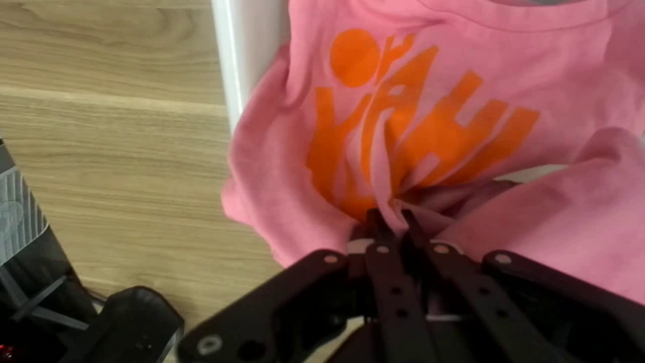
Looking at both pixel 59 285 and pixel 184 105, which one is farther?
pixel 59 285

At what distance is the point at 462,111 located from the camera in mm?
185

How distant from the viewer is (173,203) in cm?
40.9

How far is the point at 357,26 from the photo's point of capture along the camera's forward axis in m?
0.195

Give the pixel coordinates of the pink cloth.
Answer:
(279, 166)

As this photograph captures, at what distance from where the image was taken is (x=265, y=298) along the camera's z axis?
0.329 feet

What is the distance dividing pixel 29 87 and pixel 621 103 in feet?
1.552

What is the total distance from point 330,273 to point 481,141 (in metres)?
0.111

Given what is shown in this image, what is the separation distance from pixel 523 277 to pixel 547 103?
0.112m

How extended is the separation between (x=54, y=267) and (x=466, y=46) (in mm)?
2463

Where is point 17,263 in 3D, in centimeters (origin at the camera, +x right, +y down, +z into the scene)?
(-171.8, 45.1, 207.7)

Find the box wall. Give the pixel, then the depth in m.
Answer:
[249,46], 0.192 m

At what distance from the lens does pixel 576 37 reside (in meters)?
0.185

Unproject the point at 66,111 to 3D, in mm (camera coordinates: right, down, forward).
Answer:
(-257, -72, 369)

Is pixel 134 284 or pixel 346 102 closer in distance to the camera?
pixel 346 102

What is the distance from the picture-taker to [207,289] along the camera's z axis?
486mm

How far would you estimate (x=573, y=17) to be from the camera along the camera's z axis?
183 mm

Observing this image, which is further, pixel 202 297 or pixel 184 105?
pixel 202 297

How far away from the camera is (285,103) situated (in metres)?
0.190
